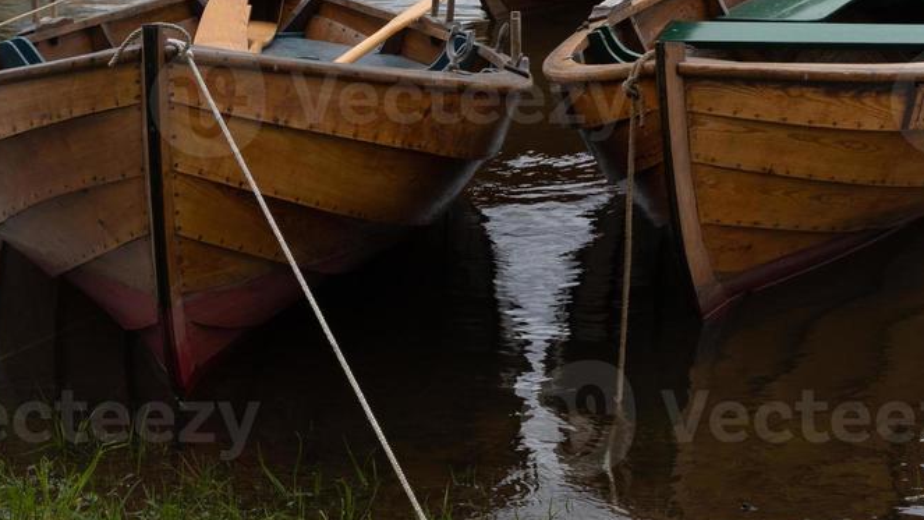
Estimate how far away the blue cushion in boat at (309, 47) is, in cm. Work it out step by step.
Endpoints: (269, 42), (345, 51)
Actual span ≈ 23.1 cm
Span in pixels = √((345 - 269)² + (51 - 42)²) = 77 px
Focal length ≈ 2020 px
Distance from the camera = focal length · actual span / span in pixels = 2020 · 23.1 / 77 = 606.0 cm
